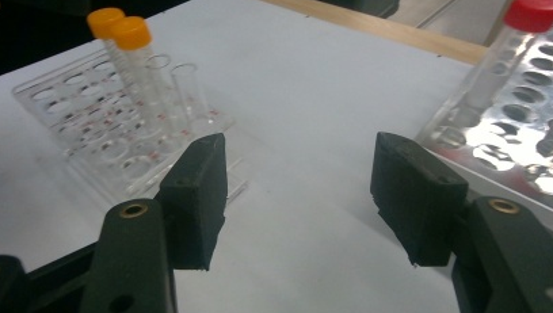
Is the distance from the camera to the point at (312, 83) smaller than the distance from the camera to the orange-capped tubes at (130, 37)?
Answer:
No
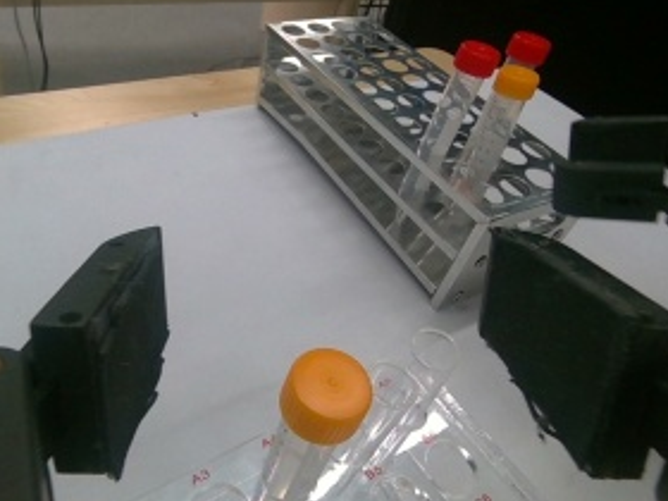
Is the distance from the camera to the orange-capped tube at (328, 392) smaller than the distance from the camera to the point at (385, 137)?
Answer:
Yes
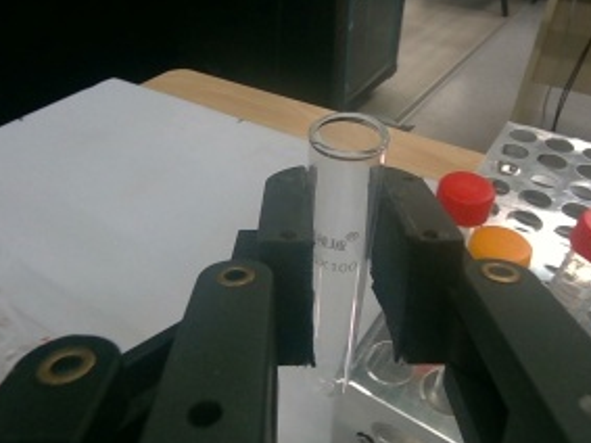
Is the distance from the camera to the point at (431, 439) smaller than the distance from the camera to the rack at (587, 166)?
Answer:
Yes
